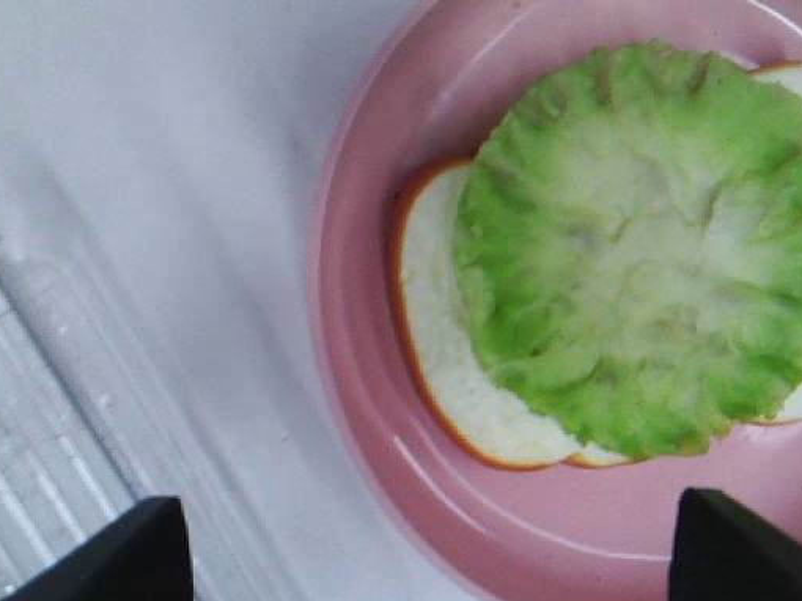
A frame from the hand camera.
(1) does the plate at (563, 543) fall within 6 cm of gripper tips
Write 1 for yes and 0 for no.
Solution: 0
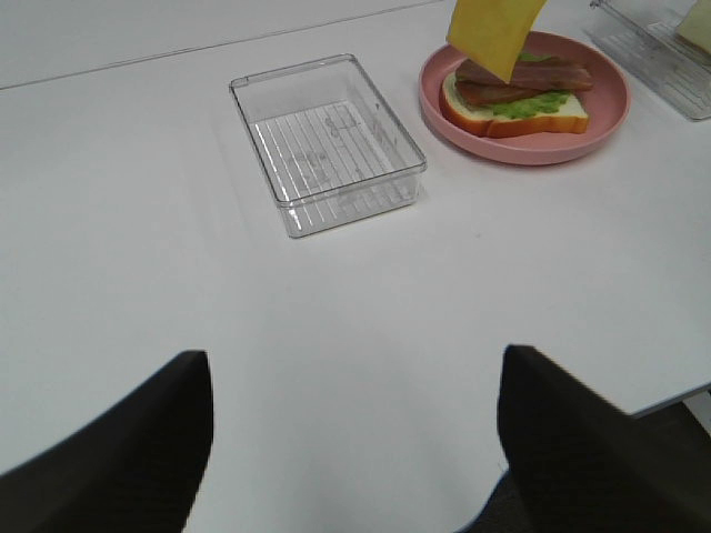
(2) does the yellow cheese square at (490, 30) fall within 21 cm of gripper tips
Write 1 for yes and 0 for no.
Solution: 0
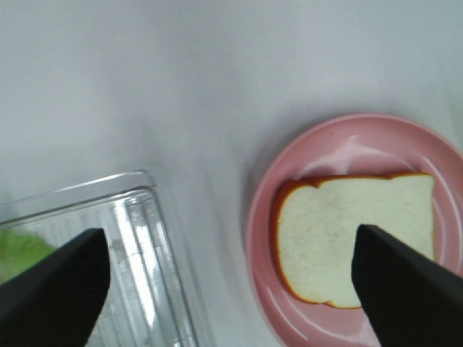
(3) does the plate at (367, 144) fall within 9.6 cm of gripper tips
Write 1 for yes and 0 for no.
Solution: 0
